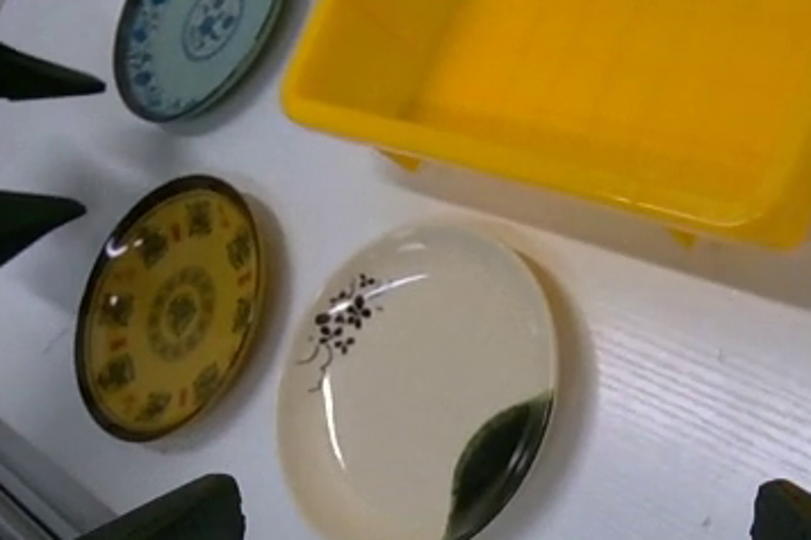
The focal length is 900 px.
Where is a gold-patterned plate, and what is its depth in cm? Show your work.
Pixel: (171, 313)
Opposite edges: (110, 431), (231, 189)
Apparent span = √((231 − 110)² + (431 − 189)²) = 271 px
Actual span ≈ 14.9 cm
Distance from the camera = focal length × actual span ÷ apparent span = 900 × 14.9 ÷ 271 = 49.5 cm
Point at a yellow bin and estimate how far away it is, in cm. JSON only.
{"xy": [668, 80], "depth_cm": 36.9}
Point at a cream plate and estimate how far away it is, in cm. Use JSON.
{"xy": [420, 386], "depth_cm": 39.9}
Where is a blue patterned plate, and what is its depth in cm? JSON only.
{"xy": [201, 10], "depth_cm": 55.3}
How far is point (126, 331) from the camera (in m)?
0.517
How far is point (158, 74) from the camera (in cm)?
55.9
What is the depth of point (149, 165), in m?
0.548
